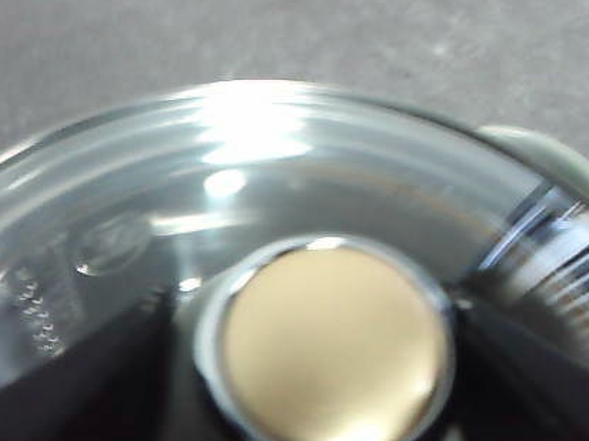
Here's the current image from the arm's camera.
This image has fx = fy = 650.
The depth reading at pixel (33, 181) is 20.9 centimetres.
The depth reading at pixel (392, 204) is 22.6 centimetres.
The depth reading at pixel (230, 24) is 47.0 centimetres.
